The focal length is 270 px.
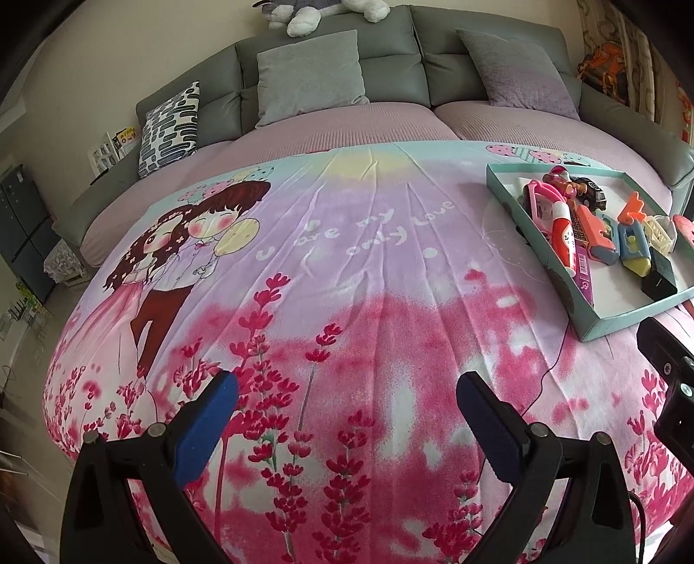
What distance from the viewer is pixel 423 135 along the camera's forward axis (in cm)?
46.4

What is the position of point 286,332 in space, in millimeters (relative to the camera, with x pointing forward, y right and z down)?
(192, -43, 25)

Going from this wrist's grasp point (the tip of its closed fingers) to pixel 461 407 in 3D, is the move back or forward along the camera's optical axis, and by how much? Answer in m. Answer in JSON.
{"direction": "back", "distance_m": 0.026}

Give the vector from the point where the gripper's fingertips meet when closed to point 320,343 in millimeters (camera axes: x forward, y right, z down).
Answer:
(50, -17, -4)

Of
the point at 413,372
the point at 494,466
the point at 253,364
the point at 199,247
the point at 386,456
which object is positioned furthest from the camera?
the point at 199,247

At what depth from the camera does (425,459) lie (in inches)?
4.60

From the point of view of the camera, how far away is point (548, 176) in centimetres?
21.1

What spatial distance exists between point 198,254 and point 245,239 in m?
0.069

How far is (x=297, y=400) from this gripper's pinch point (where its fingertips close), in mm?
47

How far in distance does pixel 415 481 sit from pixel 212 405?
0.104 metres

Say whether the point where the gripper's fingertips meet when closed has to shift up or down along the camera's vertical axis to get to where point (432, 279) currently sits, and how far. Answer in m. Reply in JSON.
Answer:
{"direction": "up", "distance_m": 0.050}

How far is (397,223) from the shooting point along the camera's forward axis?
25.6 cm

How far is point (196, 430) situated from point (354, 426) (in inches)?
3.58

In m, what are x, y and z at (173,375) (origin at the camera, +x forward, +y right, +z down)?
(0.182, -0.144, 0.064)

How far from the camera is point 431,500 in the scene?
0.101 metres

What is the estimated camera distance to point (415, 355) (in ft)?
0.527

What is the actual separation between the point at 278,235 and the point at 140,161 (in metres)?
1.223

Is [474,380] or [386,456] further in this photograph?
[386,456]

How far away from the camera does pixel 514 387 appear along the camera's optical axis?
0.427 feet

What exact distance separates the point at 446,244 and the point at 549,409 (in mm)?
162

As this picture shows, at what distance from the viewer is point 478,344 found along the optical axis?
155 millimetres

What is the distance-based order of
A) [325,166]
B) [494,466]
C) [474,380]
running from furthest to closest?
1. [325,166]
2. [474,380]
3. [494,466]

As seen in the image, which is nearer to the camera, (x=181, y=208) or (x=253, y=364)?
(x=253, y=364)

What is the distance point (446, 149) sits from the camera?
0.359m

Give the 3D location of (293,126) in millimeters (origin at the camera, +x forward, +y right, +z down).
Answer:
(640, -149, -495)

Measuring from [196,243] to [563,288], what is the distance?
412mm

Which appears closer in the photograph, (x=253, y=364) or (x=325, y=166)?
(x=253, y=364)
